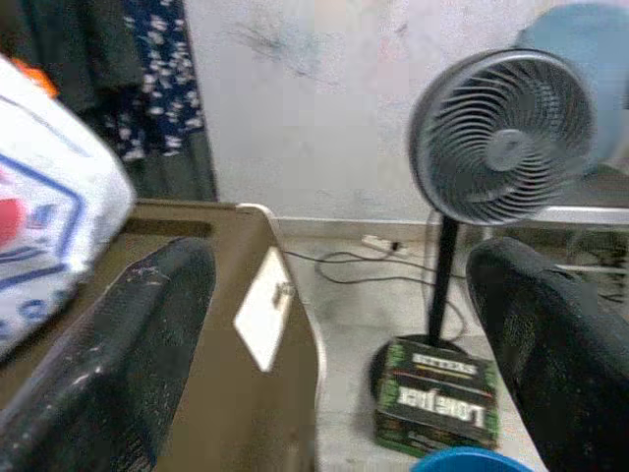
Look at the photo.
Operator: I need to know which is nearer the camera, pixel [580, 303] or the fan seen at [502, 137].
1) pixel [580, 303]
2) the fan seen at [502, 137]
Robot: 1)
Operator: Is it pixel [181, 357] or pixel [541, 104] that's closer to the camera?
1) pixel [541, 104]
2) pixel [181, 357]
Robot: 2)
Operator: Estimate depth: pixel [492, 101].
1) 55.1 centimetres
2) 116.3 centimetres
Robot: 1)
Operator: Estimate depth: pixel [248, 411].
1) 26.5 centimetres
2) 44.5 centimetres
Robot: 1)
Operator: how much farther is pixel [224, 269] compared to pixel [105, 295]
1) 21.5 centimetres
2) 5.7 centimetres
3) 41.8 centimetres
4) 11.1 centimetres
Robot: 1)
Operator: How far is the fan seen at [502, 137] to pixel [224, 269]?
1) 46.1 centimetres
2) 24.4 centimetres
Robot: 1)
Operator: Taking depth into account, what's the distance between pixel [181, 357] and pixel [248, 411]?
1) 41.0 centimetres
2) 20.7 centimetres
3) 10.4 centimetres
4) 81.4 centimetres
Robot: 2)
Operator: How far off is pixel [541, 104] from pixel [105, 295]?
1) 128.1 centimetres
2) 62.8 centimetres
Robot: 2)
